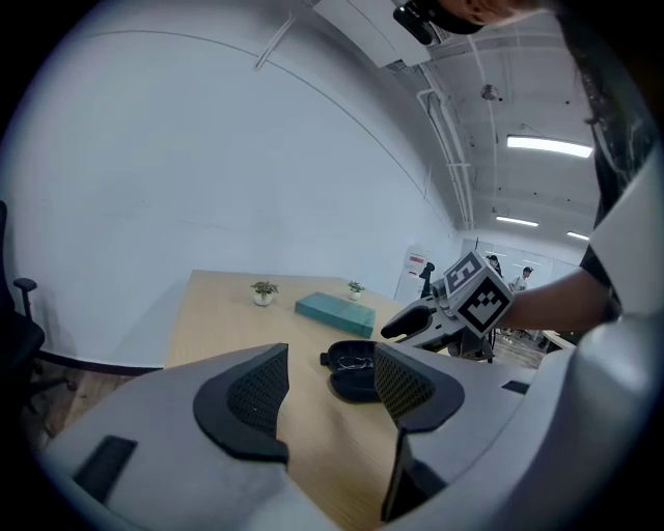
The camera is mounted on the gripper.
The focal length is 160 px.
Which is closer: the case at (353, 375), the point at (264, 380)?
The point at (264, 380)

What's the z-distance of the point at (395, 245) from the camera?
1.897 m

Depth check: which is nearer the camera, the point at (364, 277) or the point at (226, 257)?
The point at (226, 257)

the camera and the point at (293, 361) less than 0.1 m apart?
Nope

depth of the point at (397, 303)
0.845 m

